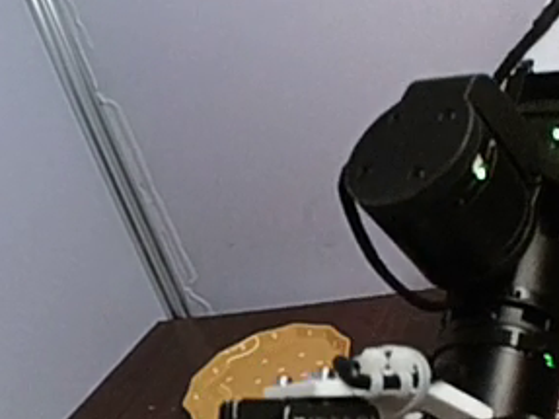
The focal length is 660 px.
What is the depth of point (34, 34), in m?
0.92
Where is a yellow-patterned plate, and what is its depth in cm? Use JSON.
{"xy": [293, 349], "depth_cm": 76.2}
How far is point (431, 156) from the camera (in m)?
0.22
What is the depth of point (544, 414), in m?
0.22
